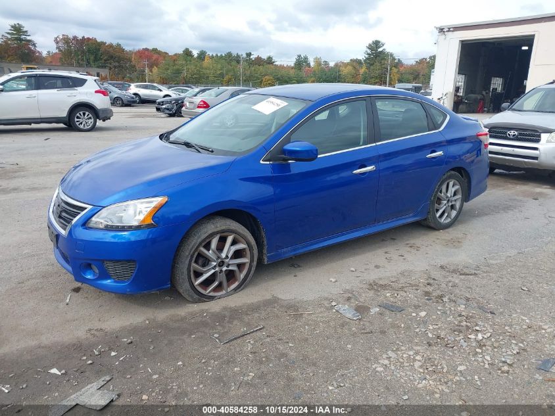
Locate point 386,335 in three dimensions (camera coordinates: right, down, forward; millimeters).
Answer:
(776, 904, 3285)

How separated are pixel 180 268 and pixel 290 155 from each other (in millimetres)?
1266

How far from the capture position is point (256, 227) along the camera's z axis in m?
3.92

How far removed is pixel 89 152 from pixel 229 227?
787 centimetres

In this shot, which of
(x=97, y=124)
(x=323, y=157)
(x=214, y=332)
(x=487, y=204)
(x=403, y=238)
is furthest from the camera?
(x=97, y=124)

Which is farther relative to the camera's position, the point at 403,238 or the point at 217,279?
the point at 403,238

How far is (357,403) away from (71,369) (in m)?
1.76

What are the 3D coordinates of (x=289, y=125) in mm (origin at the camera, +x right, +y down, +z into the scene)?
(101, -720, 4062)

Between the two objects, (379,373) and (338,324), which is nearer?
(379,373)

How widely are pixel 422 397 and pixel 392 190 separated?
8.05ft

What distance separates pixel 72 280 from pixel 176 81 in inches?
2591

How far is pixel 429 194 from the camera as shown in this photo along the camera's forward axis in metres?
5.23

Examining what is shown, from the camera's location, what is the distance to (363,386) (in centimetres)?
275

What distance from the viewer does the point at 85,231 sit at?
333cm

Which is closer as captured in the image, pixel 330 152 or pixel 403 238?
pixel 330 152

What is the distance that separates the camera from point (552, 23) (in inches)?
849

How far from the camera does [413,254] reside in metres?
4.85

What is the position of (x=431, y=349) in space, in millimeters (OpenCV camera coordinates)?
(1037, 955, 3118)

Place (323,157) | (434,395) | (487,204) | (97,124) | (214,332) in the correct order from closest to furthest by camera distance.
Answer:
(434,395) → (214,332) → (323,157) → (487,204) → (97,124)

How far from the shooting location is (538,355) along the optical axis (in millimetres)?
3089

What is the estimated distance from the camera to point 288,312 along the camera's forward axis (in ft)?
11.8

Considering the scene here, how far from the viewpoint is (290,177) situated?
3932 millimetres

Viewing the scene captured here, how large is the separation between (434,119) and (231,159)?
108 inches
